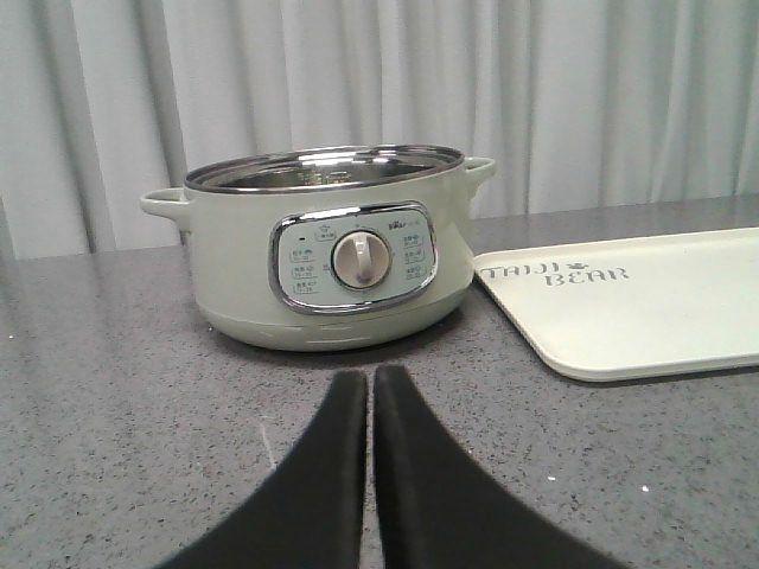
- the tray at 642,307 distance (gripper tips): 0.428 m.
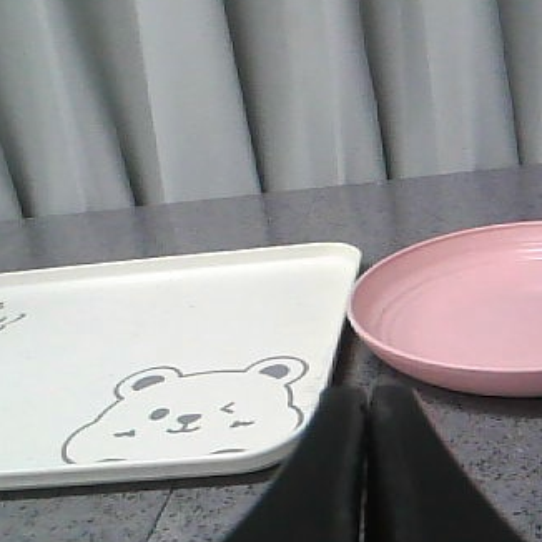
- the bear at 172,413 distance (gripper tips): 0.311 m.
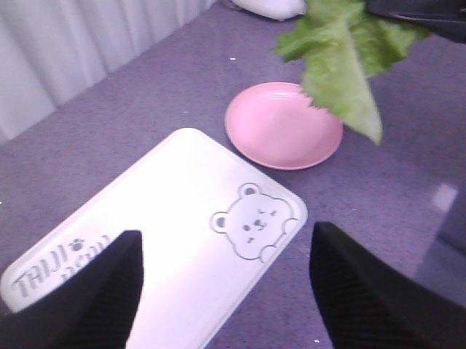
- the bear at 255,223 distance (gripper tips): 0.415 m.
